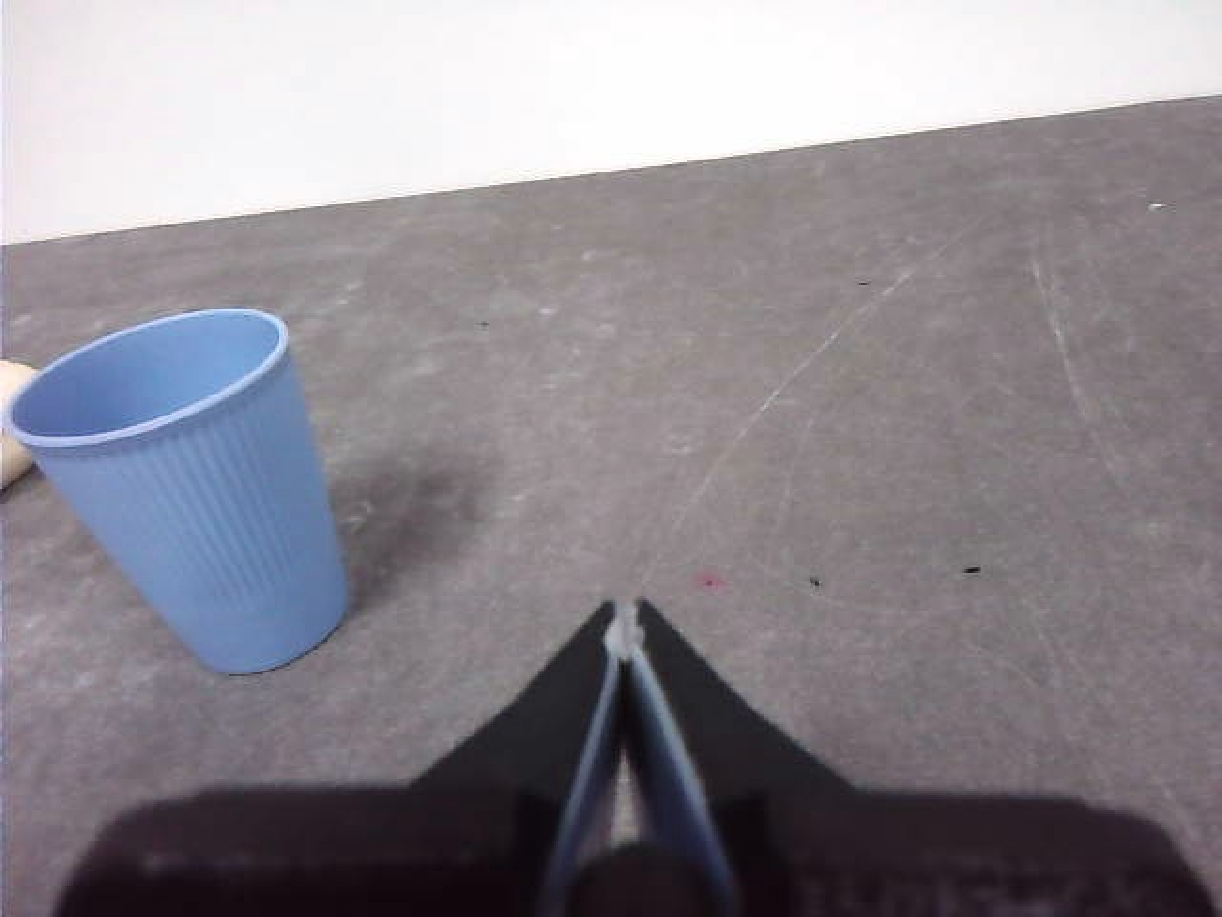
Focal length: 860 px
**The blue ribbed cup near (167, 428): how long, in mm? Answer in JSON.**
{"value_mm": 119}

